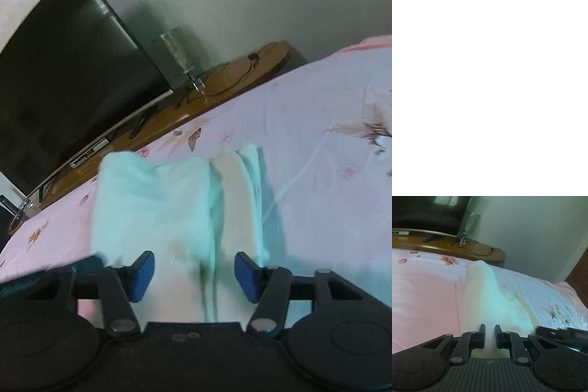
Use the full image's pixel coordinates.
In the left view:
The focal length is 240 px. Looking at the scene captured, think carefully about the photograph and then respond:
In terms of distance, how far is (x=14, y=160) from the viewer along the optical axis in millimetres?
1067

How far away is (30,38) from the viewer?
2.081 feet

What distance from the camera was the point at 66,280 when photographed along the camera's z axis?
0.255 ft

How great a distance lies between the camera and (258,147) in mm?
301

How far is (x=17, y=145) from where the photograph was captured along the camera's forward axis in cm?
99.8

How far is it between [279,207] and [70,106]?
999mm

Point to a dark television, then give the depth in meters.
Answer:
[63,89], 0.820 meters

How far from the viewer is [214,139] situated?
0.38m

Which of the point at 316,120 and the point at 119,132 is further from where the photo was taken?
the point at 119,132

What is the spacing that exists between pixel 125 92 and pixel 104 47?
209 mm

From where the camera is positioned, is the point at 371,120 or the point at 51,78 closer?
the point at 371,120

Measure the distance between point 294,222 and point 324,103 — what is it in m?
0.20

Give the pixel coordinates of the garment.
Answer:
(162, 204)

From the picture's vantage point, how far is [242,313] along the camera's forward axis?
0.16 metres

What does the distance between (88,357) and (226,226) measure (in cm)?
17.5

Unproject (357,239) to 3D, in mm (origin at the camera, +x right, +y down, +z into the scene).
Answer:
(126, 34, 154)

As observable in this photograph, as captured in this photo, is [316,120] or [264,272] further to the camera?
[316,120]

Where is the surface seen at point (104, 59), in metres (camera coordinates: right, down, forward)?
(-0.346, -0.519, 0.746)

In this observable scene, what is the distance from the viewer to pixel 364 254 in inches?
5.60

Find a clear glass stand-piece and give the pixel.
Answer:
[178, 60]
